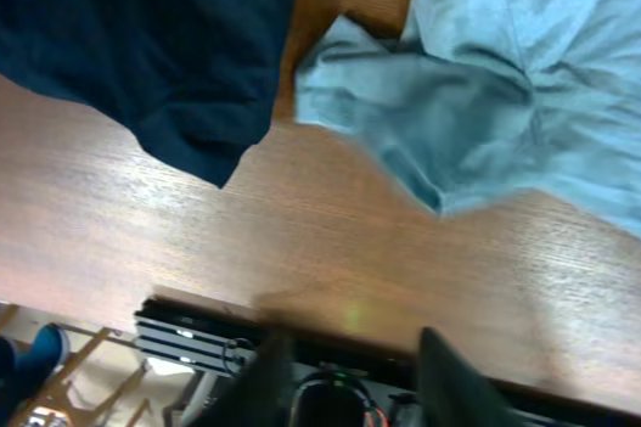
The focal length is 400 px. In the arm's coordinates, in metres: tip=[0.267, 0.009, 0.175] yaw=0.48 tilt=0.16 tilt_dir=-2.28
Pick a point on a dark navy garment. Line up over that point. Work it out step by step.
Dark navy garment: pixel (158, 55)
Where the gripper would land: (403, 121)
Gap right in the picture ≈ -0.127 m
Gap up in the picture ≈ 0.044 m
Picture right, in the arm's axes = (cos(yaw), sin(yaw)) = (cos(0.48), sin(0.48)) = (0.887, 0.462)
Picture up, in the arm's axes = (-sin(yaw), cos(yaw)) = (-0.462, 0.887)
Move = gap right * picture right + gap up * picture up = -0.127 * (0.887, 0.462) + 0.044 * (-0.462, 0.887) = (-0.133, -0.020) m
New position = tip + move = (0.267, 0.009) + (-0.133, -0.020) = (0.134, -0.011) m
Length of the move = sqrt((-0.133)^2 + (-0.020)^2) = 0.134 m
Lined up before the move (within 0.02 m)? 0.134 >= 0.02, so no
